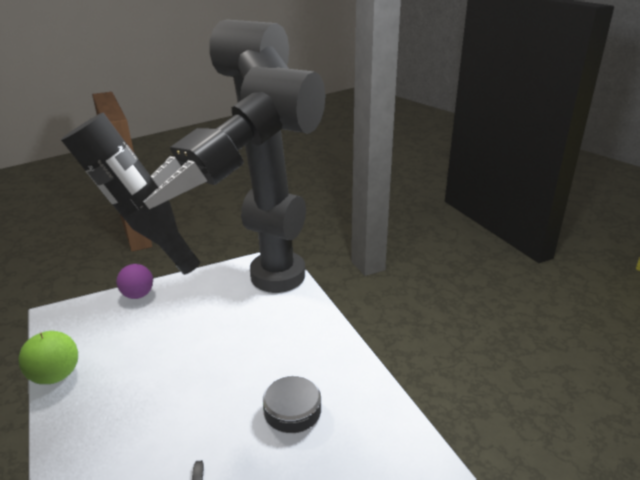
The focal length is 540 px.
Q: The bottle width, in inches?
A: 2.3 inches
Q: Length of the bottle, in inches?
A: 9.1 inches
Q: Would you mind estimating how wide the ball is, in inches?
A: 2.4 inches
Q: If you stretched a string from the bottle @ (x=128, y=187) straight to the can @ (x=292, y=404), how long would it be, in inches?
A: 14.5 inches
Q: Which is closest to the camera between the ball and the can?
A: the can
